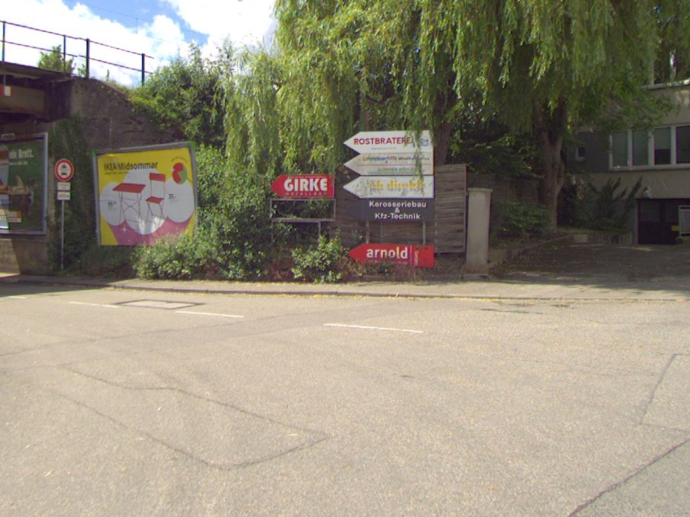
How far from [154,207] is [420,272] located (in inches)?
292

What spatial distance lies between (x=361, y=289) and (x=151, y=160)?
7.43 meters

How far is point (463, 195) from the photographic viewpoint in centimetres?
1509

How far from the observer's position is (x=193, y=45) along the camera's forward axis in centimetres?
2076

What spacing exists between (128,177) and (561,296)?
11.4 metres

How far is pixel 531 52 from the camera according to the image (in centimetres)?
1582

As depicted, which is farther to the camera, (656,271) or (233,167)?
(233,167)

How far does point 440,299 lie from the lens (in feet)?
40.6

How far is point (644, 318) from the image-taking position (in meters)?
9.82

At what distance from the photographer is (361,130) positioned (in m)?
15.0

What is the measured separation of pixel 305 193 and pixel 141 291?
4211 mm

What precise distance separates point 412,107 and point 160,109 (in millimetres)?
8675

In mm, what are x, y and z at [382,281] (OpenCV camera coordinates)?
(736, 426, 14567)

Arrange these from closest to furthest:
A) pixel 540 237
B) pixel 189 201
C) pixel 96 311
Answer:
pixel 96 311 < pixel 189 201 < pixel 540 237

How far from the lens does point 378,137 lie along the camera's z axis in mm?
14950

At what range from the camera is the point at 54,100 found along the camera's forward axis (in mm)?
19493

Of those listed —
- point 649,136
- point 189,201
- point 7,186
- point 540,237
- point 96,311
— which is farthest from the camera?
point 649,136

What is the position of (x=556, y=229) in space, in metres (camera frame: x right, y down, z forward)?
(7.17, -1.03, 25.28)

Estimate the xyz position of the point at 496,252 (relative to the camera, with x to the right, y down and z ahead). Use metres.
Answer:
(3.39, -0.16, 16.55)

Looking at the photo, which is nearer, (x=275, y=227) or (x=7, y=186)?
(x=275, y=227)

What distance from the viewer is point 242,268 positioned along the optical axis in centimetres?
1580

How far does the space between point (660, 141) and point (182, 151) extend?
70.5 ft

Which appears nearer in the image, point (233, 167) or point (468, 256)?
point (468, 256)
